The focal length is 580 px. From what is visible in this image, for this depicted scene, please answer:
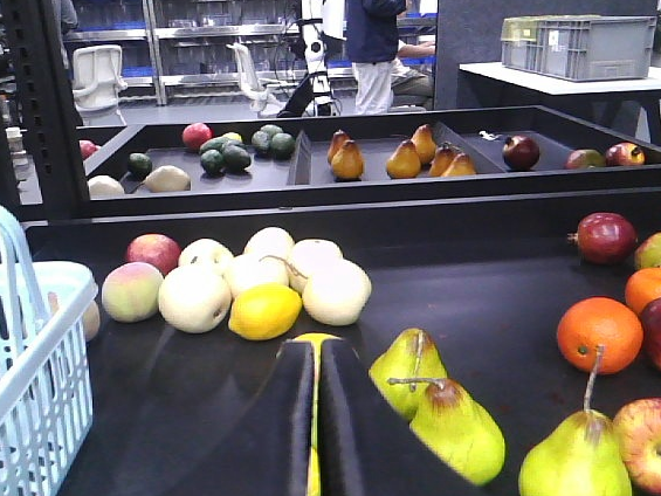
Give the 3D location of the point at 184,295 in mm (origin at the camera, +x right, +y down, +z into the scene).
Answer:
(-172, 56, 678)

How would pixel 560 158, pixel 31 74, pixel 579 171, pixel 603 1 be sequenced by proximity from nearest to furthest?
pixel 31 74, pixel 579 171, pixel 560 158, pixel 603 1

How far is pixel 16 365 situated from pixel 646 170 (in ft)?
3.32

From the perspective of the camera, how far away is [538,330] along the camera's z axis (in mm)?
693

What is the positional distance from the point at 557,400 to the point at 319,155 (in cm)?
106.8

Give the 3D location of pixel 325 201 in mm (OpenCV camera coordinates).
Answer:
(-9, -82, 1020)

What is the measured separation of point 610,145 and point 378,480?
4.602 ft

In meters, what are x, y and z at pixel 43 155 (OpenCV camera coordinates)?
(-0.439, -0.143, 0.878)

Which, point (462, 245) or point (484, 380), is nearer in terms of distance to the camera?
point (484, 380)

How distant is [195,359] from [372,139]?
1.14 metres

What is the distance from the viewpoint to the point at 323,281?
68.7 cm

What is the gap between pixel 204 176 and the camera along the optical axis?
1.36 m

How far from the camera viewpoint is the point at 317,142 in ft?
5.49

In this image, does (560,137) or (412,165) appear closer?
(412,165)

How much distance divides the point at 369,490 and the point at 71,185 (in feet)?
3.14

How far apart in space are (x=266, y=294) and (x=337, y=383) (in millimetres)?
583

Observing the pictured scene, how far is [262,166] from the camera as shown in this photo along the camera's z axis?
143.6cm

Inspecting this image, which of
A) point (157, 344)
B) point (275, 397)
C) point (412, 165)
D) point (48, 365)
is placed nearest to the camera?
point (275, 397)

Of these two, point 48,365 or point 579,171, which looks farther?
point 579,171

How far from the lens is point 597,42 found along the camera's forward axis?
2.10 metres

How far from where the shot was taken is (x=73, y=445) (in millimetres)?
486

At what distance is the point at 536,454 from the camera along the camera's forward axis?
0.43 meters

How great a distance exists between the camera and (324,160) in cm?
147.9
